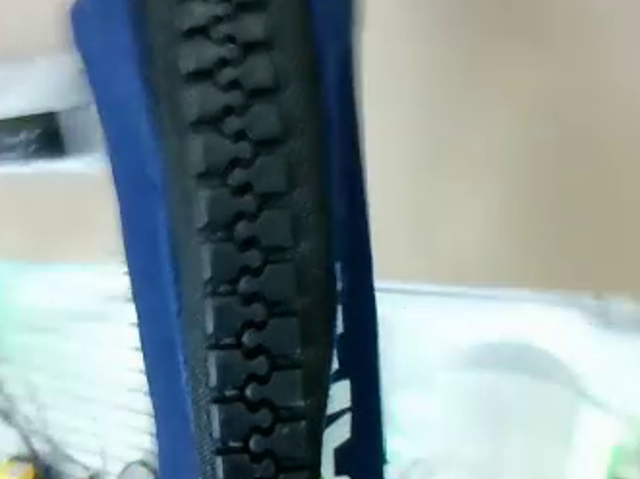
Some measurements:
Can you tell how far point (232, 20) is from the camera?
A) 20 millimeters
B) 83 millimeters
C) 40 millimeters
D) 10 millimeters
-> B)
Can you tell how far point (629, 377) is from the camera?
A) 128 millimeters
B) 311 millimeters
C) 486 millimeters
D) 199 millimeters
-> C)
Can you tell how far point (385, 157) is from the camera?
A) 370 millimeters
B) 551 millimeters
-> A)
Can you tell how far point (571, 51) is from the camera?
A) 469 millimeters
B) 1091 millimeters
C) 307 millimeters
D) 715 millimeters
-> C)
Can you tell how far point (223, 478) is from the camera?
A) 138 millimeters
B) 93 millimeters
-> B)
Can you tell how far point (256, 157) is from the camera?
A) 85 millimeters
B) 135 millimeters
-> A)
